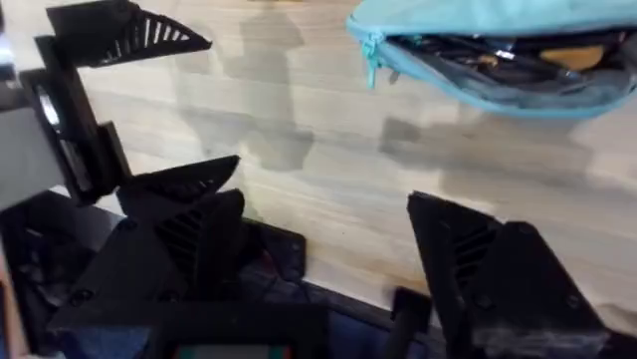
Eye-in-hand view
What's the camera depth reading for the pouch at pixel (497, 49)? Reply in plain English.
It's roughly 29.0 centimeters from the lens.

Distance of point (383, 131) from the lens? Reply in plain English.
Depth: 40.1 centimeters.

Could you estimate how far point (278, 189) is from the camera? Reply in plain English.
That's 48.8 centimeters.

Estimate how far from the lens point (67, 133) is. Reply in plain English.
It's roughly 25.6 centimeters from the lens.

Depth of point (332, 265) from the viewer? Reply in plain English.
It's 48.4 centimeters away.

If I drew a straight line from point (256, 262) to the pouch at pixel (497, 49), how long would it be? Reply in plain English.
Somewhere around 40.1 centimeters.

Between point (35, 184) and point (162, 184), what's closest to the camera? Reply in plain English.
Point (35, 184) is nearer.

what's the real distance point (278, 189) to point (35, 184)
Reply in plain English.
Around 27.2 centimeters, point to point.

